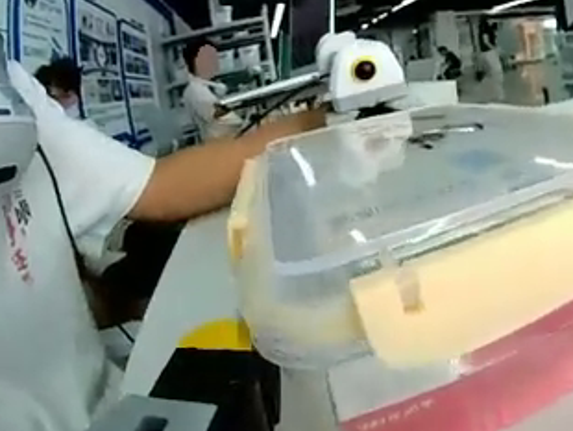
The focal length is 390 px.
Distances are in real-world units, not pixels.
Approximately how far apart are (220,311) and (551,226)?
0.771 ft

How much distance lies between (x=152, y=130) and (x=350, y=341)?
14.262 feet

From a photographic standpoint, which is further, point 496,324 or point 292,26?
point 292,26

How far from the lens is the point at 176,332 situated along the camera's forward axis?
256 millimetres

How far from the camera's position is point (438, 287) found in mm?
69

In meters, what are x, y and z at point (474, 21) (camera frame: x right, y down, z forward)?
(2.355, -2.578, 4.254)

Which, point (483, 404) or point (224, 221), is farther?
point (224, 221)

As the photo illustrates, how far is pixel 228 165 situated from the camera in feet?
1.603

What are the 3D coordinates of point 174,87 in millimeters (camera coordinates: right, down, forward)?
(-1599, -1568, 4945)

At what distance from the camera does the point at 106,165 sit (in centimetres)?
46.2

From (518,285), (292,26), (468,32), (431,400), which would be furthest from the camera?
(468,32)

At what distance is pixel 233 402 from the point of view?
0.270ft

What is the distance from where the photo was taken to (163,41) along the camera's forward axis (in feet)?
15.757

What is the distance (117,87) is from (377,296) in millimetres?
3666

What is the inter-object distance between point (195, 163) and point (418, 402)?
1.433ft

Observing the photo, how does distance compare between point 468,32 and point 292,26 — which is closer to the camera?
point 292,26

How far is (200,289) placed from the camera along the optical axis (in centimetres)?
30.9

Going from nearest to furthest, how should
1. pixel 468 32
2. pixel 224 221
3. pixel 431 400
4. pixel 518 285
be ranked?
pixel 518 285 → pixel 431 400 → pixel 224 221 → pixel 468 32

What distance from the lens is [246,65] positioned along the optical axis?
4.893 metres

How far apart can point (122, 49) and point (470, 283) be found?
3992 millimetres

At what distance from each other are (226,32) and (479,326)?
17.768 ft

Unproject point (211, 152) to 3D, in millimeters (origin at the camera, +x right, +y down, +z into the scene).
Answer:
(-99, -75, 498)

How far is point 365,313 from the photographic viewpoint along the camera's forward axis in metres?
0.070
